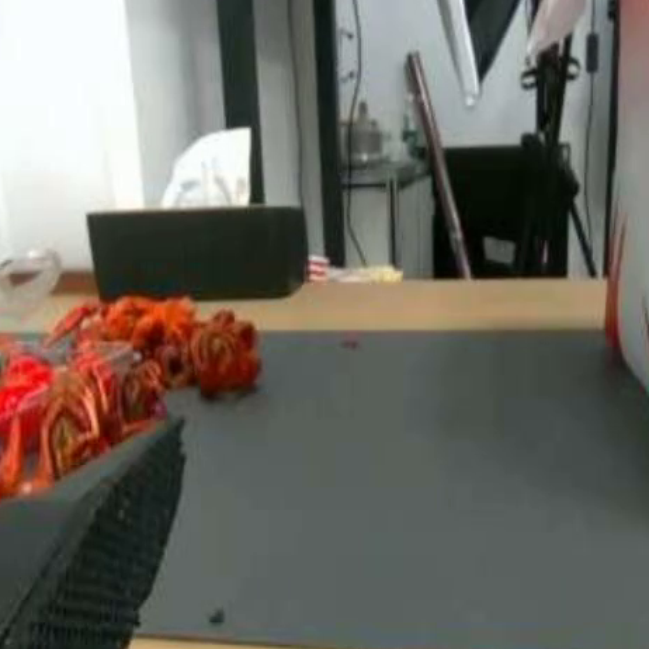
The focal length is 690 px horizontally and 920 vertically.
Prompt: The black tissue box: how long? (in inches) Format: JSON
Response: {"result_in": 9.5}

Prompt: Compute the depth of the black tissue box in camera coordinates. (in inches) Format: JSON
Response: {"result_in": 30.2}

